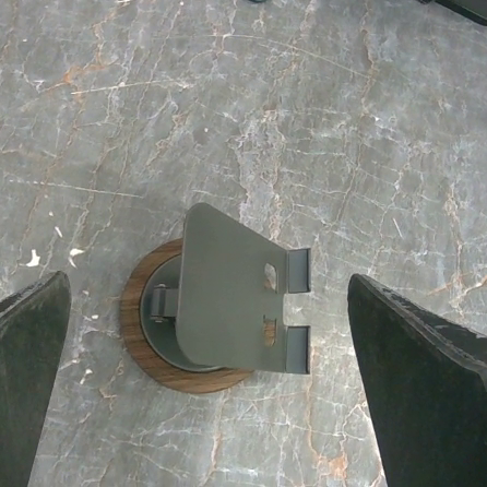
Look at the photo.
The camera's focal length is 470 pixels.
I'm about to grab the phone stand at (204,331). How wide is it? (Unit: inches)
Best guess: 3.8 inches.

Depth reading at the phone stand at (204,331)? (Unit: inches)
Depth: 7.5 inches.

